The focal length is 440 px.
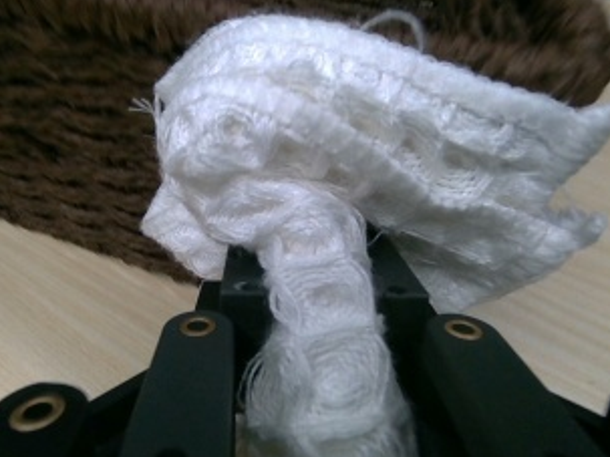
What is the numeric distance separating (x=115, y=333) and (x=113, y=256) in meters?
0.04

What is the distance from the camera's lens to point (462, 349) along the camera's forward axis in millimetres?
67

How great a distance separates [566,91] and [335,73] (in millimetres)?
38

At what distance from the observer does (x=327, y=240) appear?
7.9 cm

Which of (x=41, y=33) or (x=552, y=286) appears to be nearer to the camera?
(x=41, y=33)

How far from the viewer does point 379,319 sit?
0.249 feet

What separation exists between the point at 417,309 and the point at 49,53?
99 millimetres

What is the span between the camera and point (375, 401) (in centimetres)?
6.7

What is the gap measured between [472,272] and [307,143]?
0.152ft

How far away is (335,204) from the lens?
8.4cm

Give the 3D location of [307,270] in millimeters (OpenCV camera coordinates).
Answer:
(0, 7, 76)

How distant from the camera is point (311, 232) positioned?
0.08 meters

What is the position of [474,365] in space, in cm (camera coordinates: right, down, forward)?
(2.3, 1.9, 6.4)

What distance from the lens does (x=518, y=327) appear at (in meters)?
0.18

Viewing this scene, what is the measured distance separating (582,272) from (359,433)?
0.18m

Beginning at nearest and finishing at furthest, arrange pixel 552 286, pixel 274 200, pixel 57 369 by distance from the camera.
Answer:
pixel 274 200, pixel 57 369, pixel 552 286

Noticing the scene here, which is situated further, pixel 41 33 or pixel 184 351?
pixel 41 33

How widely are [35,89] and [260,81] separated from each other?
0.241 ft

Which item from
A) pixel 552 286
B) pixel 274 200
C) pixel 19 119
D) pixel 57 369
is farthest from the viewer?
pixel 552 286

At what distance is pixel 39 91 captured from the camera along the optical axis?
0.362 ft

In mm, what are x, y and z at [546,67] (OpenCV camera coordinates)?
(39, -26, 74)

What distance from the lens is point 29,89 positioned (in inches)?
4.33

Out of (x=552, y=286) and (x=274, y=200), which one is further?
(x=552, y=286)
